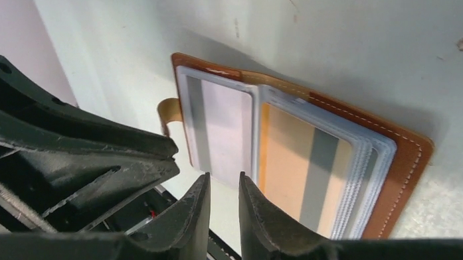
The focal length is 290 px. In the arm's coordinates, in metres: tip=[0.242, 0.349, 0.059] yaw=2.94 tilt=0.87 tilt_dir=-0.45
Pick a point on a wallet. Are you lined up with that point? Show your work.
Wallet: at (335, 162)
Spot straight below the gripper: (270, 151)
Offset right in the image ≈ 0.038 m
Offset up in the image ≈ 0.018 m (measured in the arm's xy plane; from this camera angle, the point appears below the landing spot)
Image right, in the arm's axes = (cos(yaw), sin(yaw)) = (cos(2.94), sin(2.94)) = (-0.980, 0.200)
Image up, in the arm's axes = (-sin(yaw), cos(yaw)) = (-0.200, -0.980)
Move = offset right × image right + offset up × image up = 0.038 × (-0.980, 0.200) + 0.018 × (-0.200, -0.980) = (-0.041, -0.010) m
New position = tip + move = (0.242, 0.349) + (-0.041, -0.010) = (0.201, 0.339) m
Length of the move = √((-0.041)² + (-0.010)²) = 0.042 m
Lined up (within 0.02 m)? 0.042 ≥ 0.02, so no
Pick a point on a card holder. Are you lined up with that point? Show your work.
Card holder: at (380, 188)
Spot straight below the gripper: (270, 151)
Offset right in the image ≈ 0.060 m
Offset up in the image ≈ 0.015 m (measured in the arm's xy plane; from this camera angle, the point appears below the landing spot)
Image right, in the arm's axes = (cos(yaw), sin(yaw)) = (cos(2.94), sin(2.94)) = (-0.980, 0.200)
Image up, in the arm's axes = (-sin(yaw), cos(yaw)) = (-0.200, -0.980)
Move = offset right × image right + offset up × image up = 0.060 × (-0.980, 0.200) + 0.015 × (-0.200, -0.980) = (-0.062, -0.003) m
New position = tip + move = (0.242, 0.349) + (-0.062, -0.003) = (0.180, 0.346) m
Length of the move = √((-0.062)² + (-0.003)²) = 0.062 m
Lined up (within 0.02 m)? 0.062 ≥ 0.02, so no
